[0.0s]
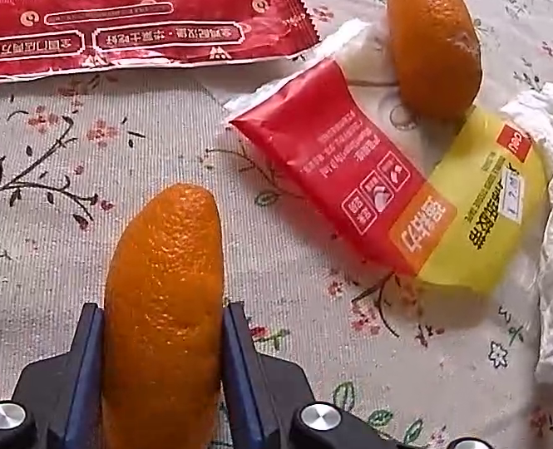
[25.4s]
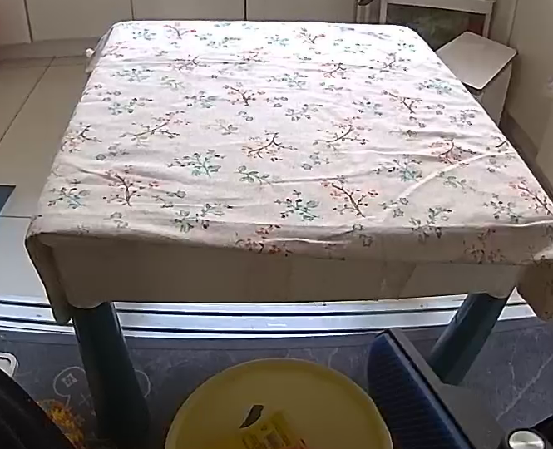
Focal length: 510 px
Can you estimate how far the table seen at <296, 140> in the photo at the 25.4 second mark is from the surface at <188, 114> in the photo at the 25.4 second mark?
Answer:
125 millimeters
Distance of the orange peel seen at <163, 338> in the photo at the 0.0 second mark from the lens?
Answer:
102 millimeters
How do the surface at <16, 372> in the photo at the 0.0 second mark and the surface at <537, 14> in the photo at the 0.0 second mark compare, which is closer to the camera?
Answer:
The surface at <16, 372> in the photo at the 0.0 second mark
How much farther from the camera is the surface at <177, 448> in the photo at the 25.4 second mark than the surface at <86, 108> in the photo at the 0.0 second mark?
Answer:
293 millimeters
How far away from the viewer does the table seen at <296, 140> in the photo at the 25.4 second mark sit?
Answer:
528 millimeters
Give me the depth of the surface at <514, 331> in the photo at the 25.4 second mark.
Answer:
888 millimeters
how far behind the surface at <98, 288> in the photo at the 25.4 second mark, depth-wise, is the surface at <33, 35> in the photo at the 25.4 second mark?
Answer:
1077 millimeters
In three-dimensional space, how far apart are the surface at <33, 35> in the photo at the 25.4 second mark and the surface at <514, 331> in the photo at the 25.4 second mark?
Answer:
1659 millimeters
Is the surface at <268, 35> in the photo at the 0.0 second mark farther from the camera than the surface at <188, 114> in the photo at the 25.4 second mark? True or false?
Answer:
False
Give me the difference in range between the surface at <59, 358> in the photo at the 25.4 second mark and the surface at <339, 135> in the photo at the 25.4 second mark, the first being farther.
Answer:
226 millimeters
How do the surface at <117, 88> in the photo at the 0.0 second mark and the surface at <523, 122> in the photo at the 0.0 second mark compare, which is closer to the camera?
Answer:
The surface at <117, 88> in the photo at the 0.0 second mark
